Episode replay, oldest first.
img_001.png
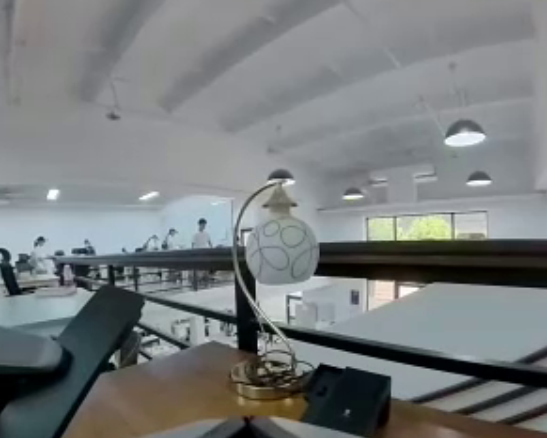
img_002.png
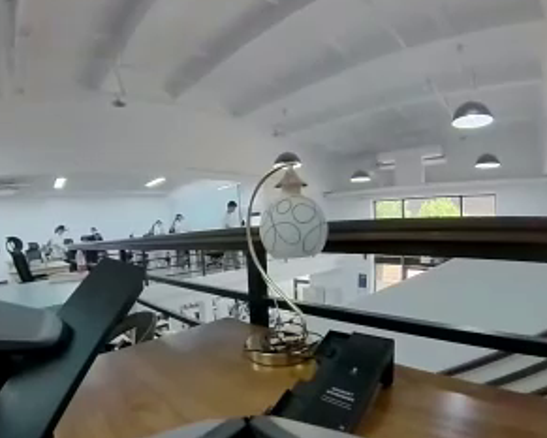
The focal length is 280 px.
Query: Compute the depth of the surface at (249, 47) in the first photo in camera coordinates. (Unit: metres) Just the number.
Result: 4.16
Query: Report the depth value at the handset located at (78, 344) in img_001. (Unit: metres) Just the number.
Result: 0.17
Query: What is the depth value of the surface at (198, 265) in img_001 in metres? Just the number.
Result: 1.12
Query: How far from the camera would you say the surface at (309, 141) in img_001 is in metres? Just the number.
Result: 6.64
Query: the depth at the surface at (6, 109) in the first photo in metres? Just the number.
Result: 3.87
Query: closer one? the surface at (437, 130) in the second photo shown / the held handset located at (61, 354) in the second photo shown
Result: held handset located at (61, 354) in the second photo shown
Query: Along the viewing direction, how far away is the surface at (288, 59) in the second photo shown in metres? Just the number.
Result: 4.87
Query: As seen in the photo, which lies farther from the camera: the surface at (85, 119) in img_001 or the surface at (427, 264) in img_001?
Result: surface at (85, 119) in img_001
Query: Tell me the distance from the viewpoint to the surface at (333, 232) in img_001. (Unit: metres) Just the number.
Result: 7.66
